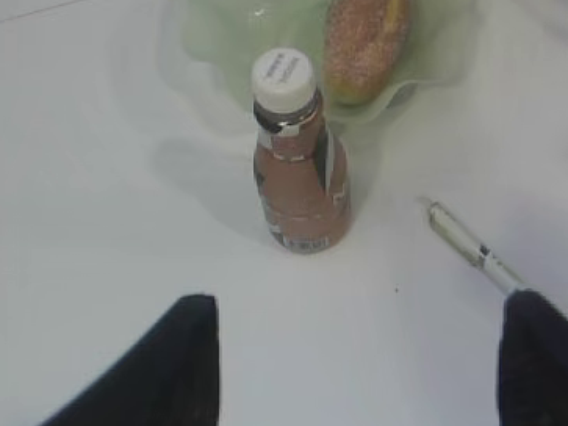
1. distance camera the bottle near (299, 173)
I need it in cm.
43.4cm
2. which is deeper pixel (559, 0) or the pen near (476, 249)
pixel (559, 0)
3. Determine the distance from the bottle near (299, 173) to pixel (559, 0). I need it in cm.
30.3cm
